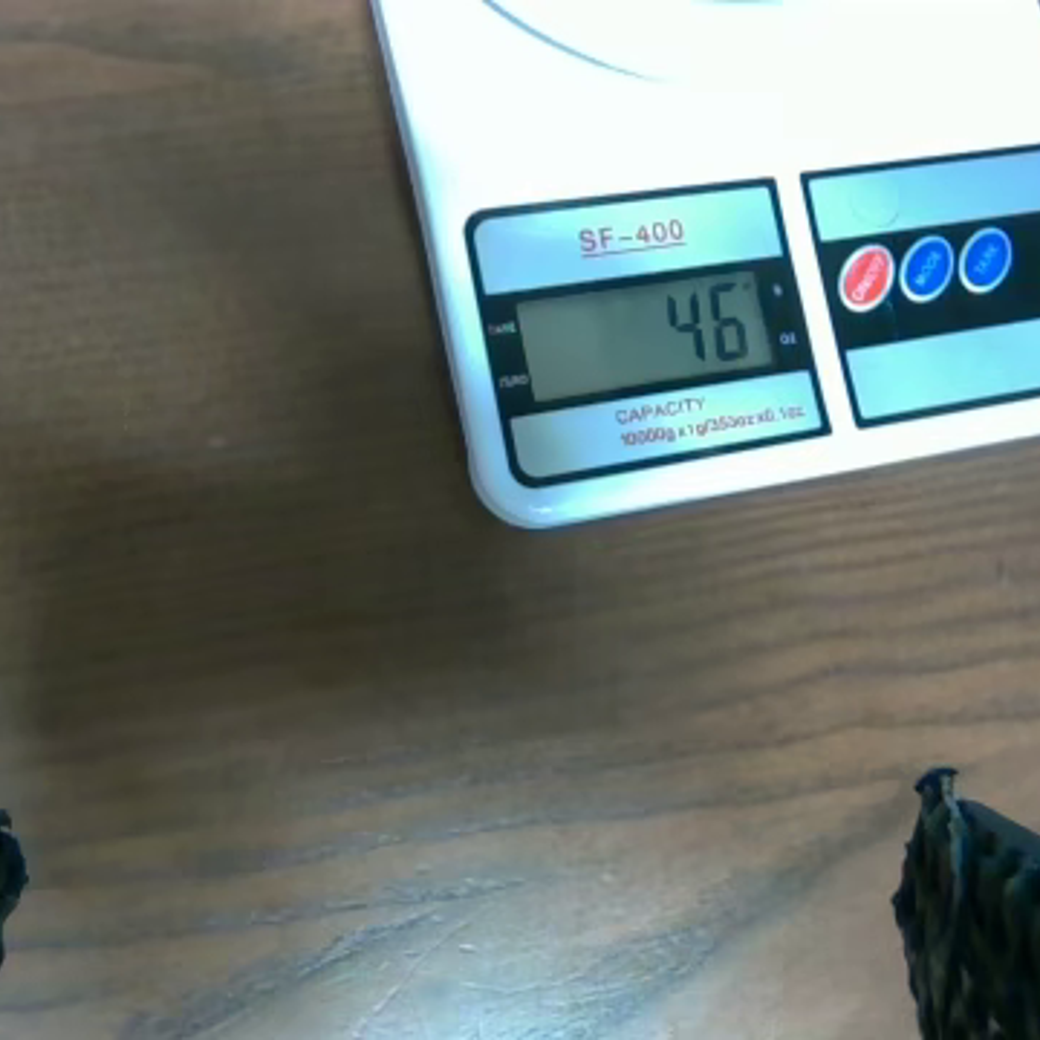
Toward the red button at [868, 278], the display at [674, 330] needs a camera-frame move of 4 centimetres right, 1 centimetre up and 1 centimetre forward.
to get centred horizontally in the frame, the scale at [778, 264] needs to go left.
